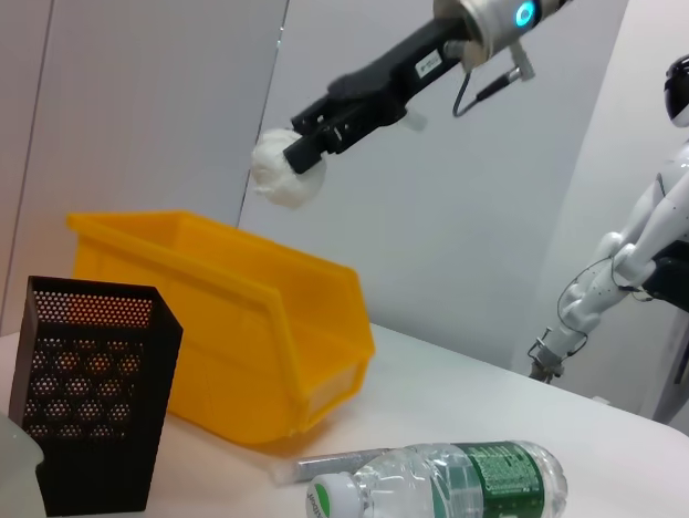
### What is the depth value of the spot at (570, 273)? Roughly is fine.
It's 2.54 m away.

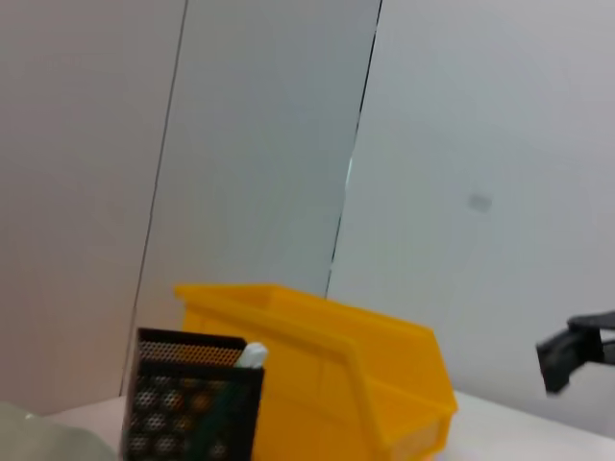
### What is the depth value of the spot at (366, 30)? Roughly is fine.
It's 0.86 m away.

